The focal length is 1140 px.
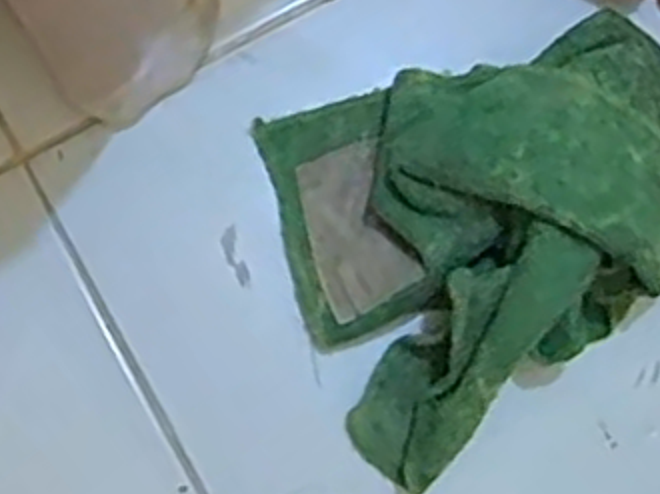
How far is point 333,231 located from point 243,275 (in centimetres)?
4.3

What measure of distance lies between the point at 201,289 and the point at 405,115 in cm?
11.4

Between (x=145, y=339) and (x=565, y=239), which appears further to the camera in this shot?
(x=145, y=339)

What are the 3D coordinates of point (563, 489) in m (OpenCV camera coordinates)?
(0.095, 0.099, 0.476)

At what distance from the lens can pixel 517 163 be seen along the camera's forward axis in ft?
1.457

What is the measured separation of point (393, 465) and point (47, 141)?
0.203 m

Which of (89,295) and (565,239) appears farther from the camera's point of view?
(89,295)

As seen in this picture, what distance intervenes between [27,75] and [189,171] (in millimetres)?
84

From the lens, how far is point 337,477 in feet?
1.552

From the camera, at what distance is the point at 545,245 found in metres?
0.439

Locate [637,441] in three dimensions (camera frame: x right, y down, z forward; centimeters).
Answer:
(12.7, 8.0, 48.2)

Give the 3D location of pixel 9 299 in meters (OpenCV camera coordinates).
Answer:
(-0.137, 0.022, 0.481)

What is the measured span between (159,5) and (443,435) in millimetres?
215

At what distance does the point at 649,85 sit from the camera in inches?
18.69

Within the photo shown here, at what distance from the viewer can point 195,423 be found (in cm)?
47.6

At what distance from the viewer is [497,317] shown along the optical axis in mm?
442

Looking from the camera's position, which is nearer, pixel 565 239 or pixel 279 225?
pixel 565 239

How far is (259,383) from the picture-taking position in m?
0.480

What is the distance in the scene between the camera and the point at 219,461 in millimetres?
473

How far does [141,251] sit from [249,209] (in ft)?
0.165

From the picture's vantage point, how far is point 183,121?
502 millimetres
